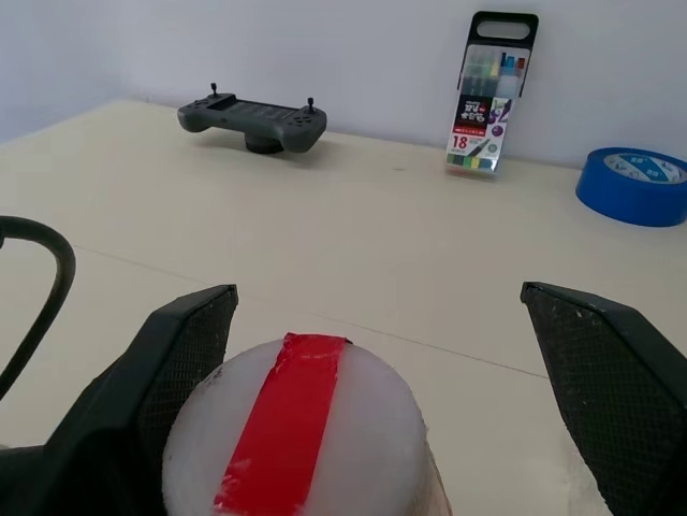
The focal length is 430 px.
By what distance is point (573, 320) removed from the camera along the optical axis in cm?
8.2

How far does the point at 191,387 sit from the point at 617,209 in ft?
1.74

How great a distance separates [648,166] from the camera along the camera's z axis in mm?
507

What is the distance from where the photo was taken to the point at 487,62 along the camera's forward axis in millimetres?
530

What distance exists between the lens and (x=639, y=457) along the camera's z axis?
0.06 meters

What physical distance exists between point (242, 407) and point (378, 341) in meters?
0.27

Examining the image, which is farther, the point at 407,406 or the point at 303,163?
the point at 303,163

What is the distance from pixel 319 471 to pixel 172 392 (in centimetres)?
2.8

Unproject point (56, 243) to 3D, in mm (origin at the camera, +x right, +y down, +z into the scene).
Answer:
(-71, -4, 106)

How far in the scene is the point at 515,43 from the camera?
0.52 meters

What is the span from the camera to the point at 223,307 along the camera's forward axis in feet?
0.32

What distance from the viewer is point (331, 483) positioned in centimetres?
5.6

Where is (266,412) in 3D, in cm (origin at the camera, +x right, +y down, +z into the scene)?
(-1.1, 2.3, 6.4)

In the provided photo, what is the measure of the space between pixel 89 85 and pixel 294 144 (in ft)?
1.76

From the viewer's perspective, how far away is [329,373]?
0.07m

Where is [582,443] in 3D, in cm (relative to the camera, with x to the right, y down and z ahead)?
(4.5, 3.4, 7.8)

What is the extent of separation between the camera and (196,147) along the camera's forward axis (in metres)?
0.62

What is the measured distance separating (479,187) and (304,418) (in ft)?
1.71

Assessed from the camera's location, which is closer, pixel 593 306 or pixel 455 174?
pixel 593 306

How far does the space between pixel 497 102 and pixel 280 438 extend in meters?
0.55

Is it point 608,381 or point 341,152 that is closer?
point 608,381
